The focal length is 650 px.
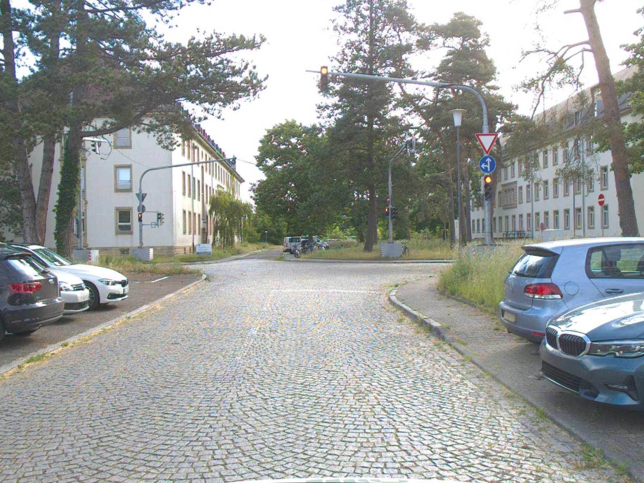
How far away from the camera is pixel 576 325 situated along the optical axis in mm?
6000

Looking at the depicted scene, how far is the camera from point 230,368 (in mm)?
7838

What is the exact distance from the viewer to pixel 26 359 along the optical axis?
9.29m

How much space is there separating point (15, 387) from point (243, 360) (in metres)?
2.66

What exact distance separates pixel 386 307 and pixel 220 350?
666cm

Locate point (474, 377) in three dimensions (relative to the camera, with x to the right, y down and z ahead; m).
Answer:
(1.79, 1.53, 7.64)

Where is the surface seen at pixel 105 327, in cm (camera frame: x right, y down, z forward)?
(-419, 158, 1257)

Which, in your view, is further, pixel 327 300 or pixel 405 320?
pixel 327 300

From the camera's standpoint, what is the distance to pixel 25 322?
9.60 m

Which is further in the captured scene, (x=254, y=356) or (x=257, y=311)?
(x=257, y=311)

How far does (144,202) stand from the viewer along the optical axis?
55.5 metres

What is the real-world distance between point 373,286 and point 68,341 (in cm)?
1208

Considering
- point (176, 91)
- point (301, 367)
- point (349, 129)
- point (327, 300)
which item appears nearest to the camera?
point (301, 367)

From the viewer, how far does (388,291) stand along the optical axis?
782 inches

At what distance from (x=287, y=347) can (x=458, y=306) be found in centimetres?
548

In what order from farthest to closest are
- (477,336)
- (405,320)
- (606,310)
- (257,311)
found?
(257,311), (405,320), (477,336), (606,310)

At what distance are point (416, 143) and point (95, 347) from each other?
35287 mm

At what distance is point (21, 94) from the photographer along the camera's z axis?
2242cm

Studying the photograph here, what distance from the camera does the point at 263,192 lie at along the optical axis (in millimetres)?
65310

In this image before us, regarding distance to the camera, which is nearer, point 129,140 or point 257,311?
point 257,311

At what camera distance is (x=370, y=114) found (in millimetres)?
47622

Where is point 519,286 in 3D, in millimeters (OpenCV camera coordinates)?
(2613, 565, 8597)

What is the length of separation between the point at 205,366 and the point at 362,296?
10.3 m
